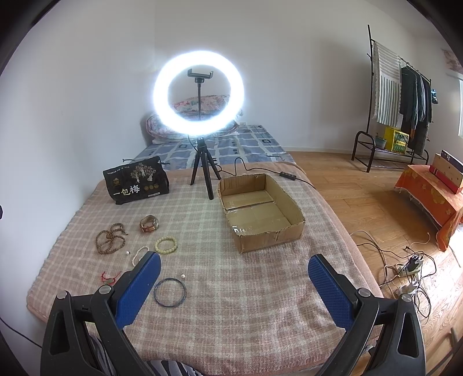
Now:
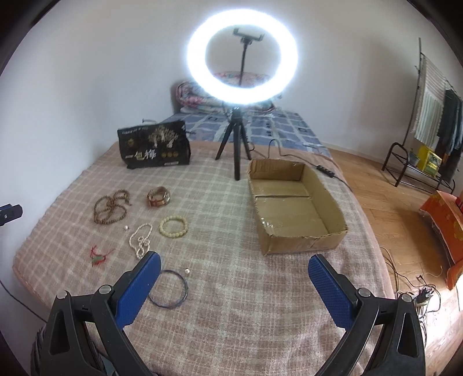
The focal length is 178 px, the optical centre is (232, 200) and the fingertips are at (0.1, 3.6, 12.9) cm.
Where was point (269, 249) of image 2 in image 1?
[242, 247]
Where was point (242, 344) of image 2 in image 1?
[236, 323]
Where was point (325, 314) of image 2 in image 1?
[299, 290]
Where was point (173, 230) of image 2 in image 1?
[166, 248]
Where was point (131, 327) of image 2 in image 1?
[146, 328]
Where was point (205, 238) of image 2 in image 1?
[192, 249]
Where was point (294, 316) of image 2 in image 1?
[273, 295]
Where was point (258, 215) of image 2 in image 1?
[230, 224]
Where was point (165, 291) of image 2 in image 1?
[168, 294]
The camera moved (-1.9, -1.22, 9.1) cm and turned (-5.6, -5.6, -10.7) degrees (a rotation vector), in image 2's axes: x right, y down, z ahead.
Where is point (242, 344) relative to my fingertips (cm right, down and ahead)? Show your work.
In image 1: (236, 323)
Lens distortion: too large to triangulate
Depth: about 19.1 cm
Right of the camera: about 1.4 cm
Down from the camera: about 20.2 cm
Offset = (right, down, depth) - fingertips = (1.4, 20.2, 19.1) - (0.1, 3.6, 12.9) = (1.3, 16.6, 6.2) cm
Between the fingers? no
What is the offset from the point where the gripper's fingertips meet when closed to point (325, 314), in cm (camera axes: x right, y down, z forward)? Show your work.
In image 1: (299, 290)
Lens distortion: too large to triangulate
Depth: about 21.4 cm
Right of the camera: about 14.9 cm
Down from the camera: about 18.2 cm
Offset = (right, down, depth) - fingertips = (14.9, 18.2, 21.4) - (0.1, 3.6, 12.9) = (14.8, 14.6, 8.5) cm
Between the fingers? no
